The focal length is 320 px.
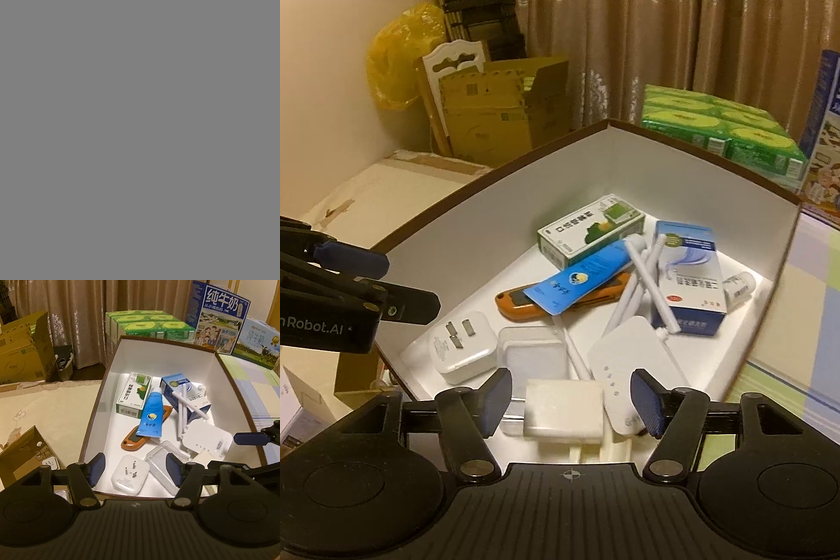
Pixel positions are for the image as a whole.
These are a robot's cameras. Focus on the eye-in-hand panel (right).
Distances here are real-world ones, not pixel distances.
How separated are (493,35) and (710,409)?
1.854m

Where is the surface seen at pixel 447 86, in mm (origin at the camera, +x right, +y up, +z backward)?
(-421, 716, -980)

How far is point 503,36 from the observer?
4.473ft

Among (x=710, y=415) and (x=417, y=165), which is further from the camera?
(x=417, y=165)

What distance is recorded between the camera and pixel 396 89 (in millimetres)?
1010

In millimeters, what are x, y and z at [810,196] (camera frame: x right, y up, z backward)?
(398, 141, -390)

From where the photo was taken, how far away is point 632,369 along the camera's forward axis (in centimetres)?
21.3

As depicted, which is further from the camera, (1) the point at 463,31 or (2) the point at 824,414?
(1) the point at 463,31

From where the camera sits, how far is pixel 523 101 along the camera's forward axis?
2.921 ft

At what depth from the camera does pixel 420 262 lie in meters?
0.256

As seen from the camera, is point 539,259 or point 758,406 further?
point 539,259

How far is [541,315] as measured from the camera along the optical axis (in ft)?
0.985

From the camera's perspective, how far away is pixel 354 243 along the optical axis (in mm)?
853

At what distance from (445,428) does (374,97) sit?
4.883 ft

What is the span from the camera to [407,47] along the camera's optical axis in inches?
35.11

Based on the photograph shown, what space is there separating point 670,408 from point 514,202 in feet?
0.863

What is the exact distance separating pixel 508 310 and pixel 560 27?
1.614 m
